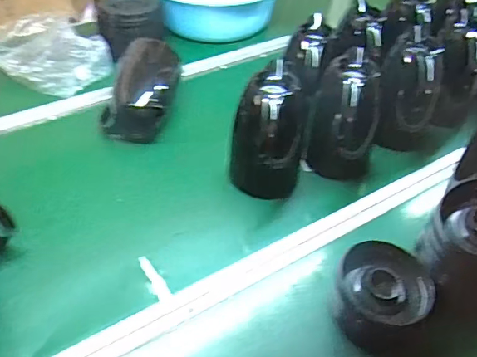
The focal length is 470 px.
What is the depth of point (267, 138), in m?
0.751
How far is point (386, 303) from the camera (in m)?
0.599
